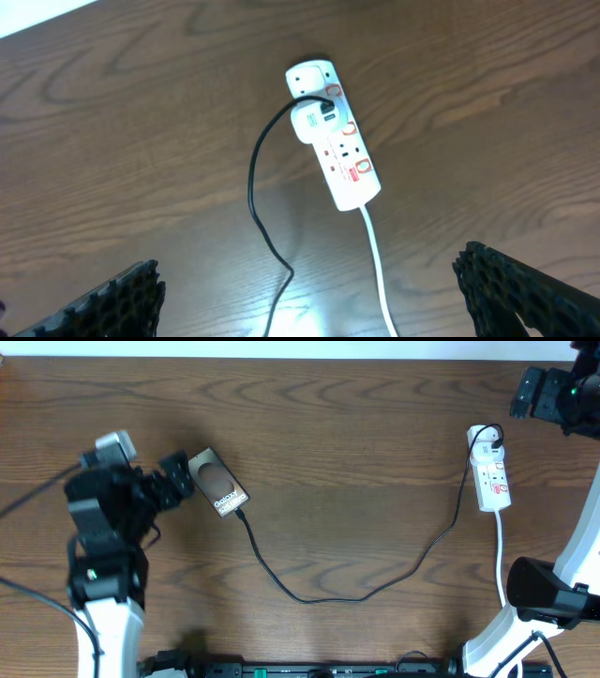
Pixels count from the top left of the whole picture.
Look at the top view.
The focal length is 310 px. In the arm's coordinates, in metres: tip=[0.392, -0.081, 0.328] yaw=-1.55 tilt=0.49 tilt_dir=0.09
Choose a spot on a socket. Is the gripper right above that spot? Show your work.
Socket: pixel (335, 149)
Going straight down, the gripper lands at: (307, 205)
Error right in the picture ≈ 0.038 m
Error up in the picture ≈ 0.077 m
Picture right, in the arm's axes = (cos(yaw), sin(yaw)) = (cos(-1.55), sin(-1.55)) = (0.021, -1.000)
Picture up, in the arm's axes = (-sin(yaw), cos(yaw)) = (1.000, 0.021)
Move = error right × picture right + error up × picture up = 0.038 × (0.021, -1.000) + 0.077 × (1.000, 0.021) = (0.078, -0.036) m
Goal = tip + move = (0.392, -0.081) + (0.078, -0.036) = (0.470, -0.117) m
Length of the move = √(0.078² + (-0.036)²) = 0.086 m
Lined up (within 0.02 m)? 0.086 ≥ 0.02, so no
